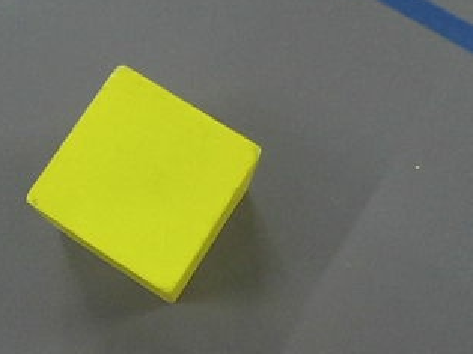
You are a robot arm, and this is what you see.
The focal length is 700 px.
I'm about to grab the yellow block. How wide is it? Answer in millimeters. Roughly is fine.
51
